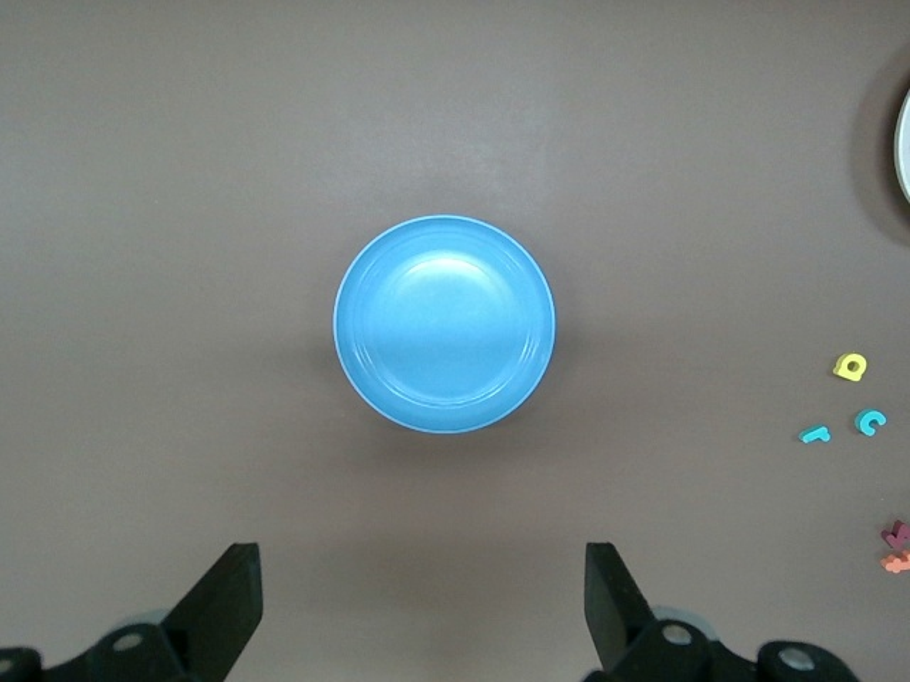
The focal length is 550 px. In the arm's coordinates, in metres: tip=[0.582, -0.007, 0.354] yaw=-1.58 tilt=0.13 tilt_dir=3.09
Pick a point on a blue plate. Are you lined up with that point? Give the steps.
Blue plate: pixel (447, 316)
Where the gripper would land: (450, 332)
Error right in the image ≈ -0.003 m
Error up in the image ≈ 0.016 m
Image right, in the arm's axes = (cos(yaw), sin(yaw)) = (cos(-1.58), sin(-1.58)) = (-0.009, -1.000)
Image up, in the arm's axes = (-sin(yaw), cos(yaw)) = (1.000, -0.009)
Move = error right · image right + error up · image up = -0.003 · (-0.009, -1.000) + 0.016 · (1.000, -0.009) = (0.016, 0.003) m
Target = tip + move = (0.582, -0.007) + (0.016, 0.003) = (0.598, -0.004) m
Distance to move = √(0.016² + 0.003²) = 0.016 m
Lined up (within 0.02 m)? 0.016 < 0.02, so yes
